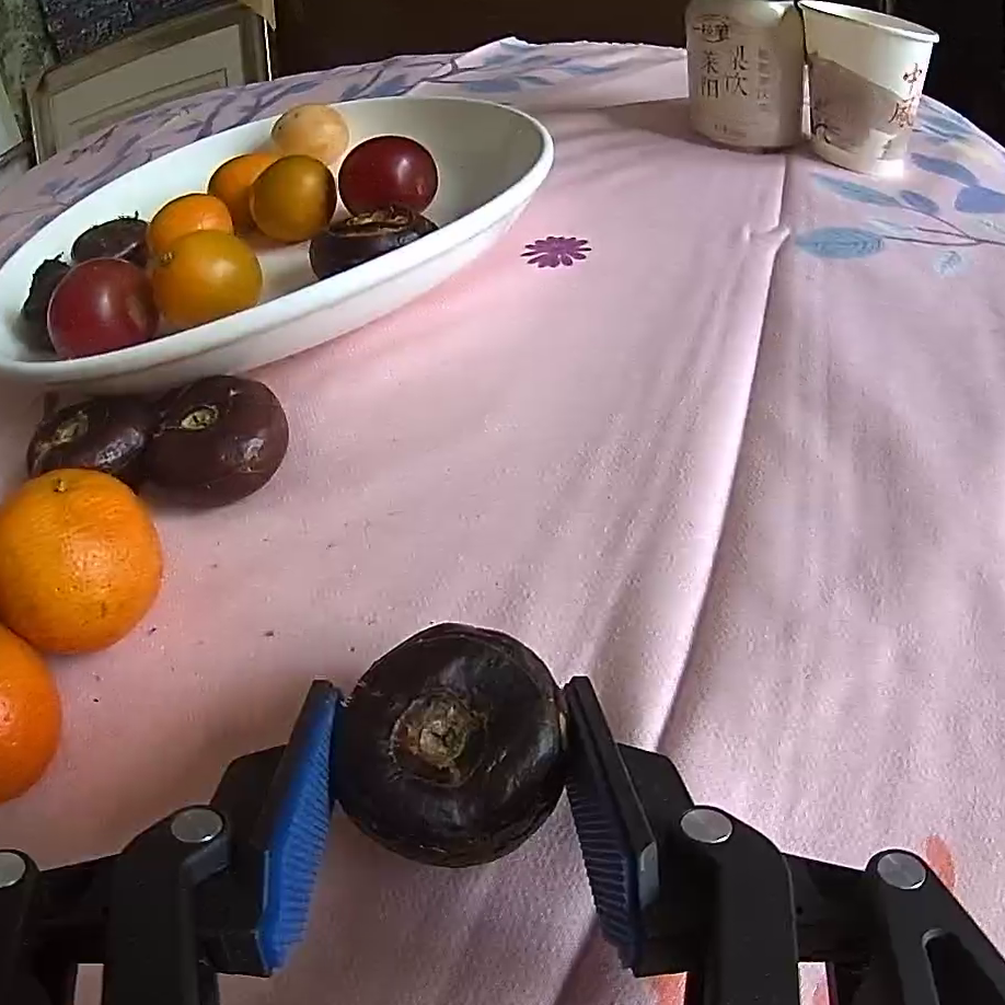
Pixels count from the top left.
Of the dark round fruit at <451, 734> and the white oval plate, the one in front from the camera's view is the dark round fruit.
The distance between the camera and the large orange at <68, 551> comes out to 13 centimetres.
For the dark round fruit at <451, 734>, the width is 4 centimetres.
